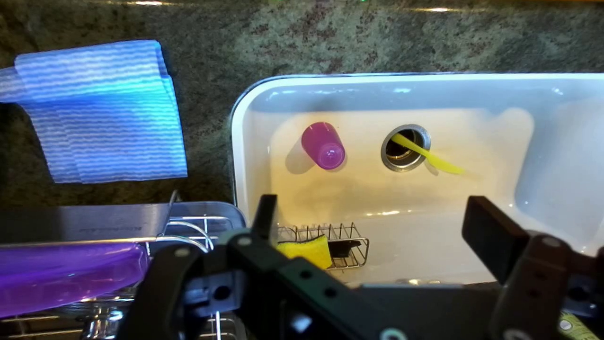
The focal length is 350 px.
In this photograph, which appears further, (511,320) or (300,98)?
(300,98)

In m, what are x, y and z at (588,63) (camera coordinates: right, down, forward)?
(0.408, -0.152, 0.493)

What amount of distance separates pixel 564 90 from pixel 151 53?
0.77 m

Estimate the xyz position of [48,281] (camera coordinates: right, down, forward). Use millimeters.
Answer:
(-187, 83, 258)

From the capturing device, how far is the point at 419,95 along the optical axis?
2.318 feet

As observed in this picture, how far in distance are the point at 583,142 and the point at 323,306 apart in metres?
0.85

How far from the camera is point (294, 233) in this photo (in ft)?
2.32

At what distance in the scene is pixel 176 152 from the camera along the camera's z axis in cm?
45.2

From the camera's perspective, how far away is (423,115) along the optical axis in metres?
0.73

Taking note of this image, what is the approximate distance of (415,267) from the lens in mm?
700

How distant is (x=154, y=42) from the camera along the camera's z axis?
0.38 meters

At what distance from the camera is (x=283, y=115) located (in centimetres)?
67.2

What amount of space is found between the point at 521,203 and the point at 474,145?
0.21 meters

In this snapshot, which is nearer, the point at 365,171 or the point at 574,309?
the point at 574,309

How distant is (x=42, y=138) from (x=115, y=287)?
24.2 cm

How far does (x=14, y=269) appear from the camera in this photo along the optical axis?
275 millimetres

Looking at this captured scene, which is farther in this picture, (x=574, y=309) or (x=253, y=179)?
(x=253, y=179)
